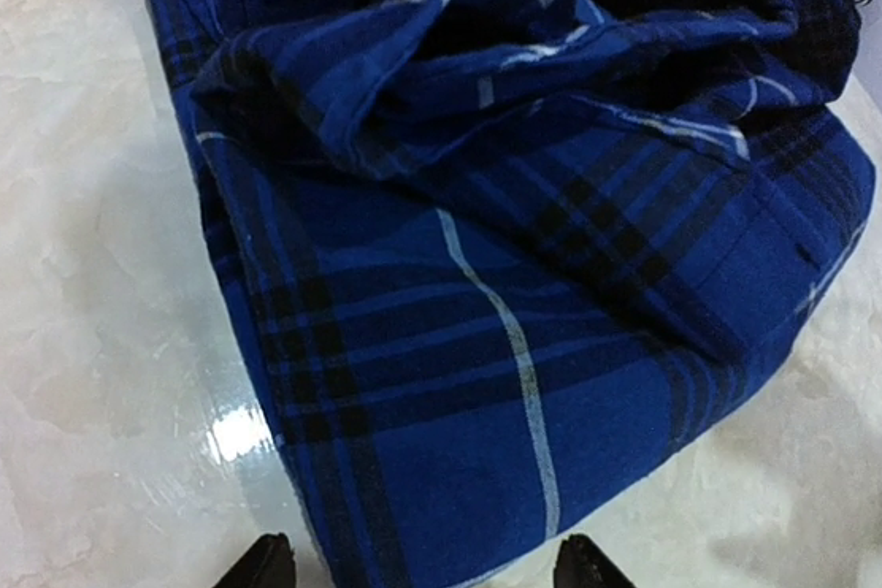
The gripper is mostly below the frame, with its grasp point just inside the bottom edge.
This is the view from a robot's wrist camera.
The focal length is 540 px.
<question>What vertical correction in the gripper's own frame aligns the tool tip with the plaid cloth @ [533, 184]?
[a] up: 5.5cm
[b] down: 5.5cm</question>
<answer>a</answer>
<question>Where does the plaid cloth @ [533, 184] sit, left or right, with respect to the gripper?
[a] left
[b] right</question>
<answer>b</answer>
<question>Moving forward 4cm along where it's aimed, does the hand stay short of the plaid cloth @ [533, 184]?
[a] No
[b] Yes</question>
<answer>b</answer>
